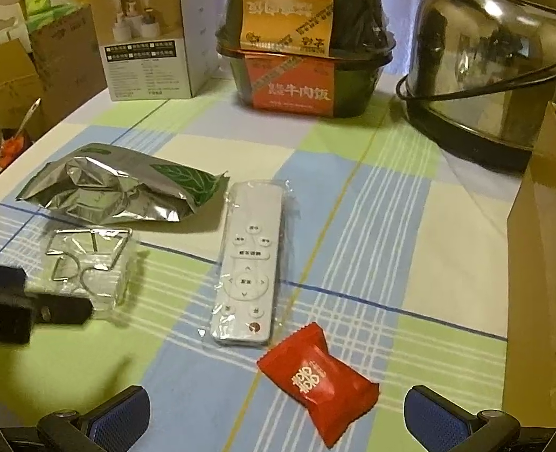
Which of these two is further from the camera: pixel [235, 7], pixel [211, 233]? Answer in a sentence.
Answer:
Between pixel [235, 7] and pixel [211, 233], the more distant from the lens is pixel [235, 7].
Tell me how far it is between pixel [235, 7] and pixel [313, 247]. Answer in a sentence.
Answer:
The distance of pixel [235, 7] from pixel [313, 247] is about 28.9 cm.
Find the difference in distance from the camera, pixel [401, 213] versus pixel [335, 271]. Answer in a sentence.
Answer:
Along the viewing axis, pixel [401, 213] lies beyond pixel [335, 271] by 5.0 cm.
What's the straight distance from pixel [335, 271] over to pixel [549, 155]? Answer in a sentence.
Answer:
The direct distance between pixel [335, 271] and pixel [549, 155] works out to 18.3 cm.
